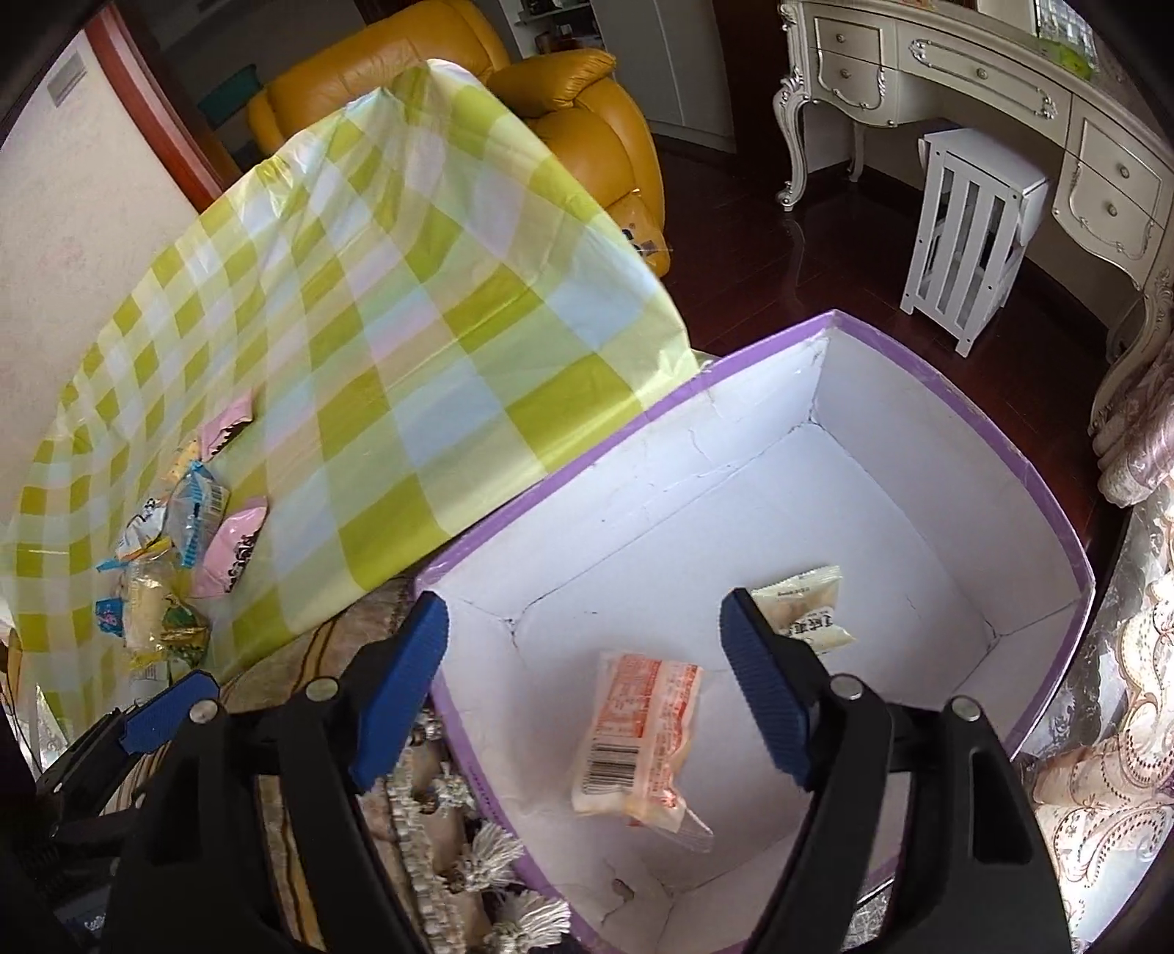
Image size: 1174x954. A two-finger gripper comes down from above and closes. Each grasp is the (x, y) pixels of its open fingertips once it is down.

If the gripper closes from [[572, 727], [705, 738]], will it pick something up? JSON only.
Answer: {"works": true}

